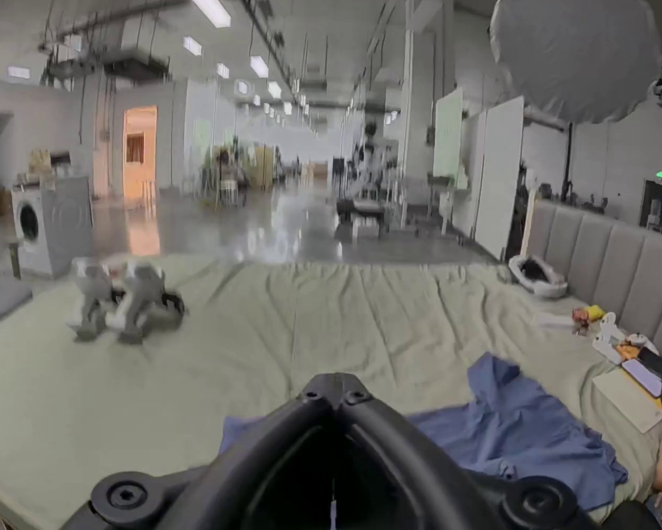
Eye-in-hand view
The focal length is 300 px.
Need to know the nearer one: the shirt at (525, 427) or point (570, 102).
the shirt at (525, 427)
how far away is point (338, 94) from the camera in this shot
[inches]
273.6 in
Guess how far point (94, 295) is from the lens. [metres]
0.625 m
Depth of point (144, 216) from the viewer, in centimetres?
443.4 cm
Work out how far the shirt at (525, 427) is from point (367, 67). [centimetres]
810.3 cm
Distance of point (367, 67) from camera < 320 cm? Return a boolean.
false
